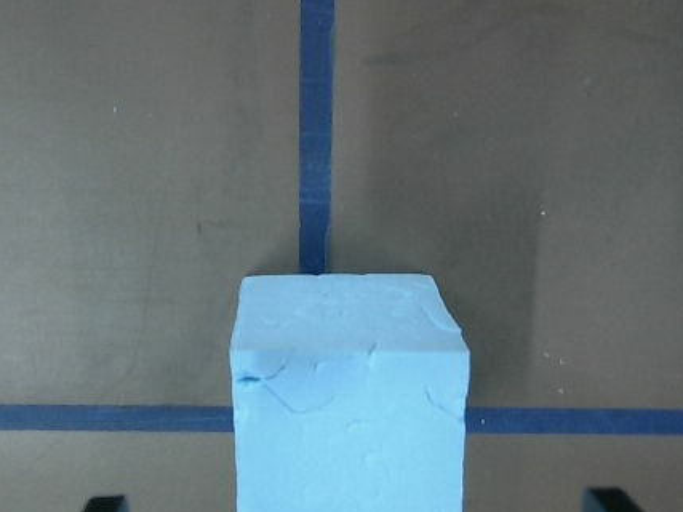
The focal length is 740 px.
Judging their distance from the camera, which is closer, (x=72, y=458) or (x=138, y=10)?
(x=138, y=10)

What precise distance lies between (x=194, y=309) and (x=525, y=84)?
125 mm

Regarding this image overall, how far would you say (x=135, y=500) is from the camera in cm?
26.4

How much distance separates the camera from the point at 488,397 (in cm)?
25.7

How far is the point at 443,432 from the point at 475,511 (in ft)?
0.311

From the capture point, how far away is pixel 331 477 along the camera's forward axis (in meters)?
0.194

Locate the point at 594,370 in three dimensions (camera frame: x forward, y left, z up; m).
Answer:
(0.255, -0.084, -0.038)

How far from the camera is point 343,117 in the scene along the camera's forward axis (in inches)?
8.87

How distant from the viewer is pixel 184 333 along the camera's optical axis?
0.804 feet

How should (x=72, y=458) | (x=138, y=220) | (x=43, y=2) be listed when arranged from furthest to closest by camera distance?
(x=72, y=458) → (x=138, y=220) → (x=43, y=2)

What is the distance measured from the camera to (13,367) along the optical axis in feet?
0.807

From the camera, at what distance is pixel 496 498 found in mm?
270

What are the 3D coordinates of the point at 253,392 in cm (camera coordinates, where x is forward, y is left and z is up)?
(18.7, 2.2, -3.4)

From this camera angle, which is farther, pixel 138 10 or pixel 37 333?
pixel 37 333

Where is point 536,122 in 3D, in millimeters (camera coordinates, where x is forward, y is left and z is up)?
(229, -59, 40)

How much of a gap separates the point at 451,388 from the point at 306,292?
0.056 m

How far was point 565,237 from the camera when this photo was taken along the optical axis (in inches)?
9.46

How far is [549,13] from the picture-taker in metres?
0.219

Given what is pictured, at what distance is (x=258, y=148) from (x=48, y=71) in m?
0.066

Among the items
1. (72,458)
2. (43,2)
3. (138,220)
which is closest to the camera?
(43,2)

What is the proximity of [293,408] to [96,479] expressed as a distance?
0.366 ft

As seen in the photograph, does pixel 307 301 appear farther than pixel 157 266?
No

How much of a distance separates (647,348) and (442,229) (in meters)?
0.081
